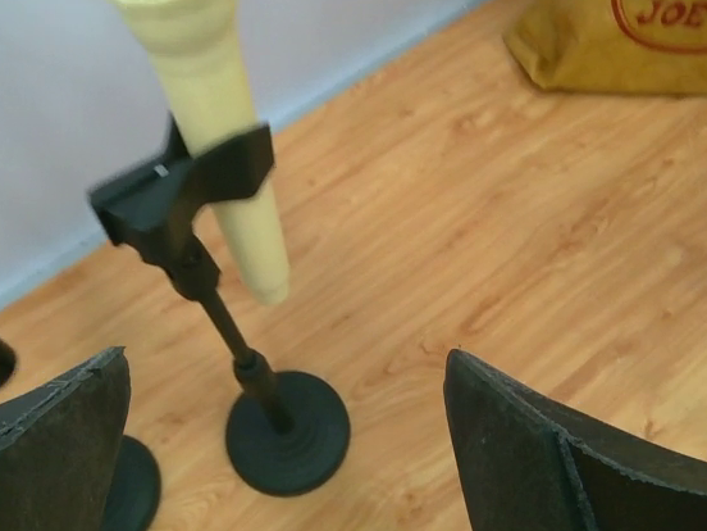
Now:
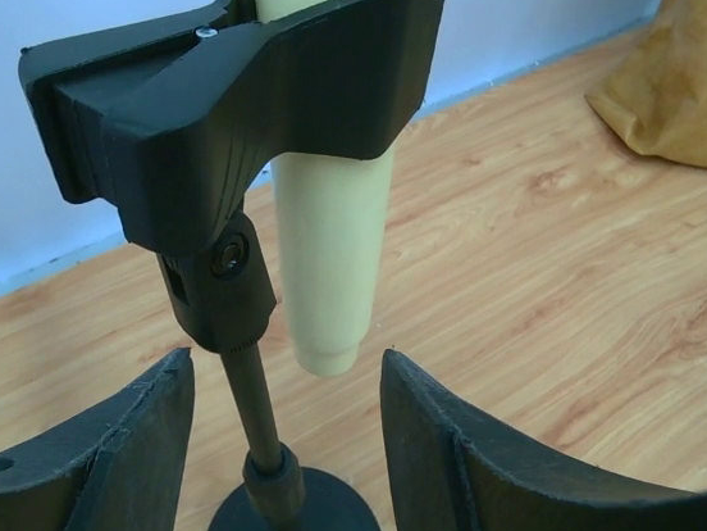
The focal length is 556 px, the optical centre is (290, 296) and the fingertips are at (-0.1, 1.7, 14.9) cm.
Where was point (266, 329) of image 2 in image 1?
[220, 286]
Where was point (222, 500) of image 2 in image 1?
[234, 401]
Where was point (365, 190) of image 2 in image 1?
[257, 209]
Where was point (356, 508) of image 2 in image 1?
[326, 392]
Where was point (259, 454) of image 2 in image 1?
[239, 358]
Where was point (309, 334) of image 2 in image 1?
[253, 282]
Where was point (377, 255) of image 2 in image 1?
[279, 235]
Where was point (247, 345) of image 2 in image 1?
[212, 297]
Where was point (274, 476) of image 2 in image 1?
[250, 368]
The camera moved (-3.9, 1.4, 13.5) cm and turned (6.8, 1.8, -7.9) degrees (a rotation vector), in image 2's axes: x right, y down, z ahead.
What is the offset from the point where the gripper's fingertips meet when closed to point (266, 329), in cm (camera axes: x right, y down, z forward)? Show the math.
Match in image 1: (220, 286)
Lens distortion: small
Corrected for the turn = (220, 286) rotated by (-6.8, -1.8, 7.9) degrees = (199, 341)
Parallax in x = 199 - 266 = -67 px
Pixels from centre = 199 - 290 = -91 px
Depth = (focal length * move right - pixels from centre * move ahead) / parallax = (556 * (-3.9) - (-91) * 13.5) / (-67) = (-2168.4 - (-1228.5)) / (-67) = -939.9 / (-67) = 14.0 cm
Right of the camera = (x - centre x) * depth / focal length = (266 - 290) * 14.0 / 556 = -0.6 cm
Down from the camera = (y - centre y) * depth / focal length = (329 - 296) * 14.0 / 556 = 0.8 cm
From the fingertips = (right, down, depth) - fingertips = (-0.6, 0.8, 14.0) - (-0.1, 1.7, 14.9) = (-0.5, -0.9, -0.9) cm
If I closed now, would that point be between the fingertips? maybe
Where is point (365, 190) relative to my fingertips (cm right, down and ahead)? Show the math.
Match in image 1: (257, 209)
Lens distortion: small
Corrected for the turn = (257, 209) rotated by (-6.8, -1.8, 7.9) degrees = (248, 271)
Parallax in x = 248 - 365 = -117 px
Pixels from centre = 248 - 290 = -42 px
Depth = (focal length * move right - pixels from centre * move ahead) / parallax = (556 * (-3.9) - (-42) * 13.5) / (-117) = (-2168.4 - (-567)) / (-117) = -1601.4 / (-117) = 13.7 cm
Right of the camera = (x - centre x) * depth / focal length = (365 - 290) * 13.7 / 556 = 1.8 cm
Down from the camera = (y - centre y) * depth / focal length = (190 - 296) * 13.7 / 556 = -2.6 cm
From the fingertips = (right, down, depth) - fingertips = (1.8, -2.6, 13.7) - (-0.1, 1.7, 14.9) = (1.9, -4.3, -1.2) cm
If I closed now, would that point be between the fingertips? no
